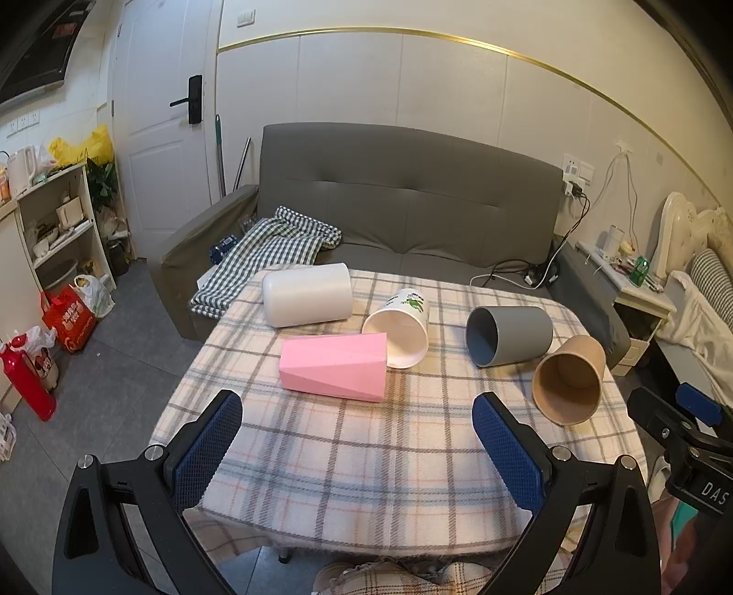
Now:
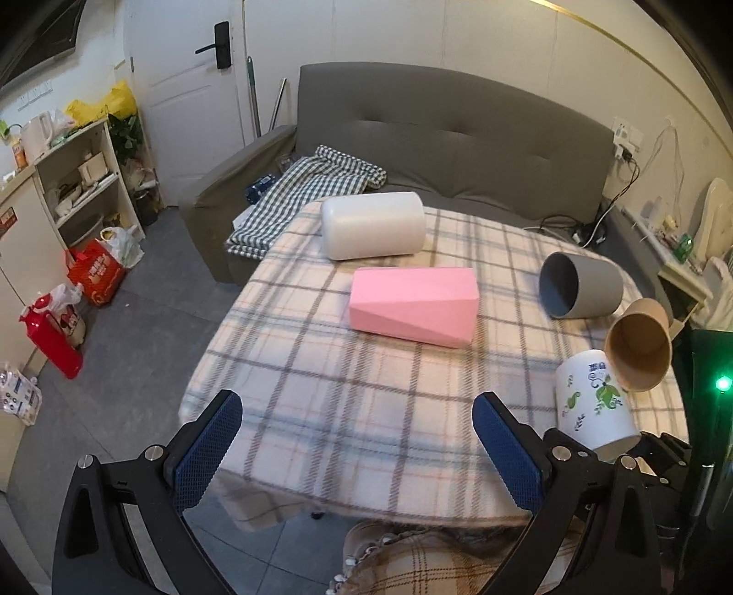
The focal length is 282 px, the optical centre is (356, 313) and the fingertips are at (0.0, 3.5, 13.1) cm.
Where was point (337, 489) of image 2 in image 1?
[272, 519]
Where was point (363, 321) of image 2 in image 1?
[292, 382]
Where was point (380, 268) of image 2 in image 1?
[307, 337]
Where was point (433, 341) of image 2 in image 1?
[355, 397]
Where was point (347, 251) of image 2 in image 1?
[285, 320]
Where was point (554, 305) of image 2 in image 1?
[480, 355]
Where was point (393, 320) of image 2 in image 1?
[317, 381]
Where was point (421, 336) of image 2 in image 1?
[343, 394]
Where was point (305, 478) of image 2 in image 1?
[246, 509]
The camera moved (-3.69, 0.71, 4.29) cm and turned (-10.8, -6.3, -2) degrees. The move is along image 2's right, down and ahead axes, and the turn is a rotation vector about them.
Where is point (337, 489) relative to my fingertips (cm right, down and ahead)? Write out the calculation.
Match in image 1: (272, 519)
Lens distortion: too large to triangulate
Estimated depth: about 15.5 cm
Right of the camera: about -1.2 cm
Down from the camera: about 11.3 cm
Offset = (right, down, depth) - fingertips = (-1.2, 11.3, 15.5) - (0.0, 3.5, 13.1) = (-1.2, 7.8, 2.4) cm
Is that point where the fingertips would close? no
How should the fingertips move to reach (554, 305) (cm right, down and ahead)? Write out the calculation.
Match in image 1: (480, 355)
Lens distortion: too large to triangulate
Estimated depth: about 25.8 cm
Right of the camera: about 22.1 cm
Down from the camera: about -0.9 cm
Offset = (right, down, depth) - fingertips = (22.1, -0.9, 25.8) - (0.0, 3.5, 13.1) = (22.1, -4.4, 12.7) cm
Is that point where the fingertips would close? no
